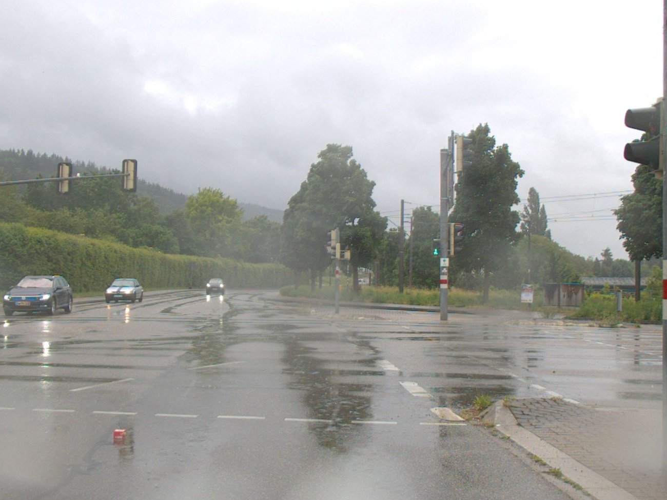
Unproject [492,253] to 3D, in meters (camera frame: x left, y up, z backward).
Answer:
(-8.91, -0.19, -47.31)

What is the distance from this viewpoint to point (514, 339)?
68.2 feet

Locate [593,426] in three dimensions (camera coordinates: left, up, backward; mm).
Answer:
(-2591, -1677, -8417)

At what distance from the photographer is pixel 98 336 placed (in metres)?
19.8

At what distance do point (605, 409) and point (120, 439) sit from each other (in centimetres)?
553

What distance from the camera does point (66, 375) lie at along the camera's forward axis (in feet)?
40.0

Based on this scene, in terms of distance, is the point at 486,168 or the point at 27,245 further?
the point at 27,245

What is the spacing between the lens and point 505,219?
44.7 meters

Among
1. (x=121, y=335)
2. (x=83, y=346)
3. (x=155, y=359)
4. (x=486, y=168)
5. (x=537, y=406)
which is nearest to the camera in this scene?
(x=537, y=406)

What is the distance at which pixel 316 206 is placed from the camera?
2054 inches

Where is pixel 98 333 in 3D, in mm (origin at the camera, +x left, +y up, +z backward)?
(5960, -2011, -20689)

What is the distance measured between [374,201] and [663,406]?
4368 centimetres

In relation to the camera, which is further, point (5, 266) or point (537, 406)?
point (5, 266)

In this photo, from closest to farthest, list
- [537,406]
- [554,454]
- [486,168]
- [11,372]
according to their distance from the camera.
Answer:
[554,454] → [537,406] → [11,372] → [486,168]

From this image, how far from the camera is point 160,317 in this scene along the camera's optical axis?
29.3 metres

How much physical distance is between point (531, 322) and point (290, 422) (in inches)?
894

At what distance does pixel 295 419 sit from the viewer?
8.73 m

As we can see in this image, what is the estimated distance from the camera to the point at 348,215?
171 feet

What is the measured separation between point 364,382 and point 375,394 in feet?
4.47

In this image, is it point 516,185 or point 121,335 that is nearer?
point 121,335

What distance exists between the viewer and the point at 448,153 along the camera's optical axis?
31.0 m

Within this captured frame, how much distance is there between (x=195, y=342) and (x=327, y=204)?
36.2 metres

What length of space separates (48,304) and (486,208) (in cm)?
2383
